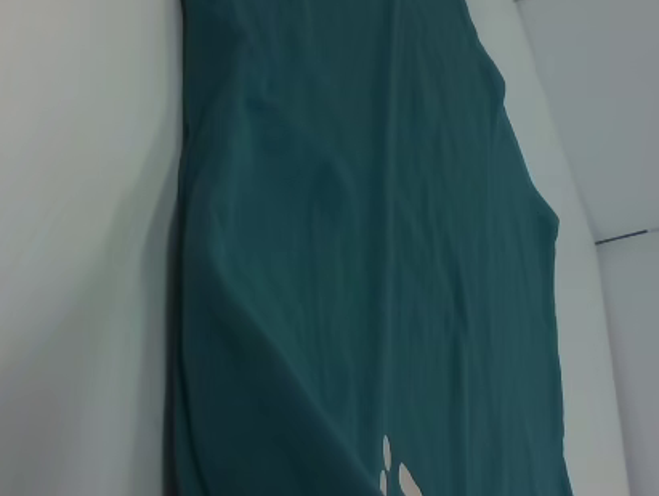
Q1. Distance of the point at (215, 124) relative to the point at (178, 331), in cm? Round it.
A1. Approximately 7 cm.

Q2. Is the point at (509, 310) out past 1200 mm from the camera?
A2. Nope.

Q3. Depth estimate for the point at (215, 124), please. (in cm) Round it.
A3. Its depth is about 28 cm.

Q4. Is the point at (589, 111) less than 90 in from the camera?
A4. Yep.

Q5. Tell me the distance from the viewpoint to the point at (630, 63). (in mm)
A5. Close to 1071 mm.

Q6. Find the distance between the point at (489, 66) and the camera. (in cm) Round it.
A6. Estimated at 75 cm.

